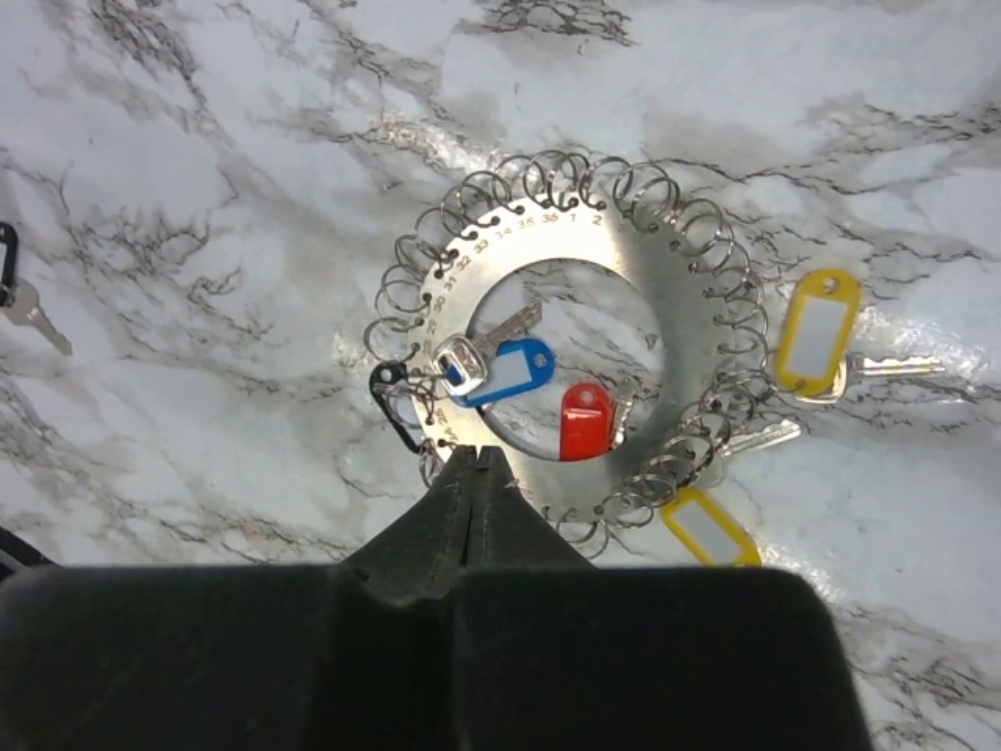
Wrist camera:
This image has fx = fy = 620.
Does the width of the red tag located at (585,415) fall short of 1.7 inches? True or false? Answer: True
If the red tag located at (585,415) stays put, which way does the silver key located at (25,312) go to reach it, right or left? Answer: Right
Imagine the robot picked up the yellow tag located at (821,313) and placed it at the silver key. Would it have moved the object closer to the camera or farther from the camera? Answer: Farther
Compared to the red tag located at (585,415), does the yellow tag located at (821,313) lie to the left or the right in this wrist-camera image? Answer: Right
In terms of the image's left and right, which way does the blue tag located at (523,366) go to reach the yellow tag located at (821,313)? Answer: Right
